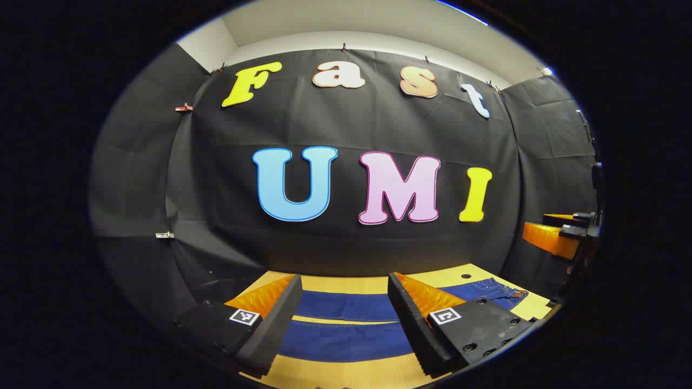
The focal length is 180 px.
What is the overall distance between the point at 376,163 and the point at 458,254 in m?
0.657

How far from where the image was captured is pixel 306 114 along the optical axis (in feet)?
1.973

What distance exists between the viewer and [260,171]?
584 mm

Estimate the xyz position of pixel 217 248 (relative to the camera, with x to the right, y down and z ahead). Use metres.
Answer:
(-0.583, 0.266, 0.597)

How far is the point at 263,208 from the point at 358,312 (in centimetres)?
52.6

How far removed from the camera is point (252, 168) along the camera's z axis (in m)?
0.583

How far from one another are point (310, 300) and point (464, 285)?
0.632 metres

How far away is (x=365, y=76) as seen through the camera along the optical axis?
627mm

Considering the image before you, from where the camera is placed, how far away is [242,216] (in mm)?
593

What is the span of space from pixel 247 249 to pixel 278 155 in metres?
0.463

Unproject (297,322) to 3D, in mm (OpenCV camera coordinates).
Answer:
(-141, 415, 362)

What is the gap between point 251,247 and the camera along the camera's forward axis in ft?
2.029

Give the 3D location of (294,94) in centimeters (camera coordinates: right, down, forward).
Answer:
(-22.1, -50.3, 60.1)

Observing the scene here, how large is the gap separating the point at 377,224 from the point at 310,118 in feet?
1.741

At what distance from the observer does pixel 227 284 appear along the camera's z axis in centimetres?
56.2

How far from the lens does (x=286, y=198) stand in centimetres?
58.7

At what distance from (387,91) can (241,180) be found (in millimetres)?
755

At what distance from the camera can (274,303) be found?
0.082 metres
